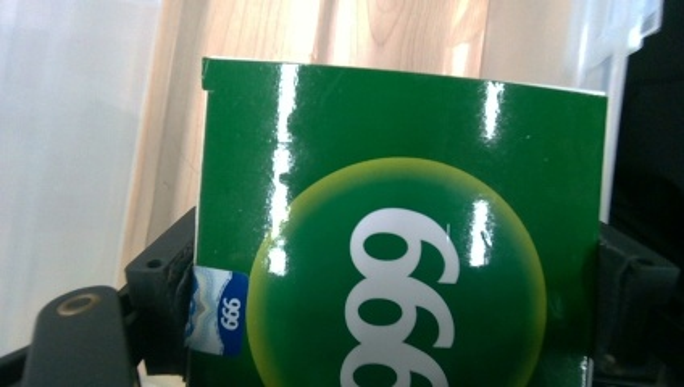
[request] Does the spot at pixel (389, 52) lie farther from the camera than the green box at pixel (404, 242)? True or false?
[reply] True.
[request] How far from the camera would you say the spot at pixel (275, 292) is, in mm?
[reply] About 68 millimetres.
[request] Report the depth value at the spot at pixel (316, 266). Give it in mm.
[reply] About 68 millimetres.
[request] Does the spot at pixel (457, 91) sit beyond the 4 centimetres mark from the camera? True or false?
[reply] True.
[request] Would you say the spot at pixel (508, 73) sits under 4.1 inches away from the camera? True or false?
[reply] False.
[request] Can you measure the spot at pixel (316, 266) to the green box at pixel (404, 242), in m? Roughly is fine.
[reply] About 0.02 metres.
